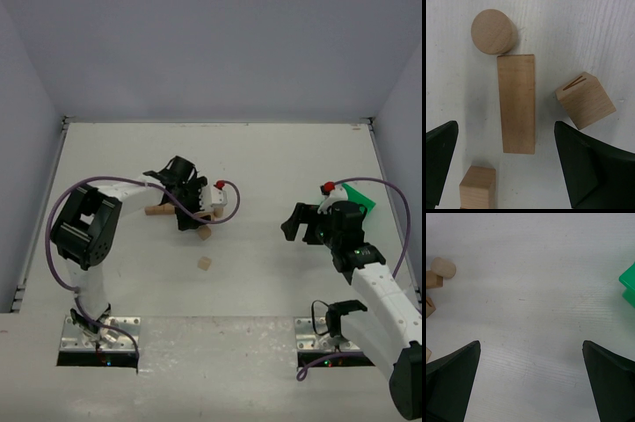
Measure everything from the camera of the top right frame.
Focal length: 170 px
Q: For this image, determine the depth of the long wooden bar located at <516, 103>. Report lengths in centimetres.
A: 15.1 centimeters
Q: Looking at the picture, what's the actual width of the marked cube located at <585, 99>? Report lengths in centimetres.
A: 3.2 centimeters
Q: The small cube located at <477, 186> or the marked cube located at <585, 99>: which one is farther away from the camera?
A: the small cube
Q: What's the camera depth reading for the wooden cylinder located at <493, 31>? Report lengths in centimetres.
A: 12.0 centimeters
